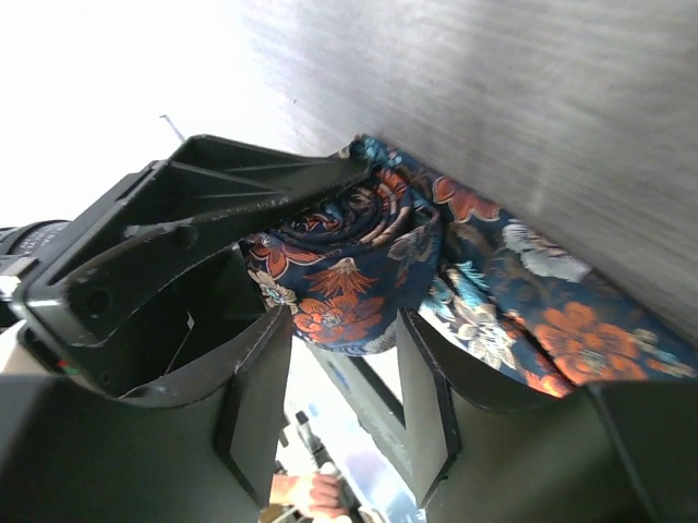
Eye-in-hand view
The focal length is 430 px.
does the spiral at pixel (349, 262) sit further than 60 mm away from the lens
Yes
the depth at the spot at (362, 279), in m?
About 0.147 m
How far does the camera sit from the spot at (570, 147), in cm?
About 10.5 cm
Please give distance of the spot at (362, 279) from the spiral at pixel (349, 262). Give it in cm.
About 0.8 cm
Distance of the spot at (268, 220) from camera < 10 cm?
No
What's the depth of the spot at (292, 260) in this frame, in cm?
About 14.6 cm
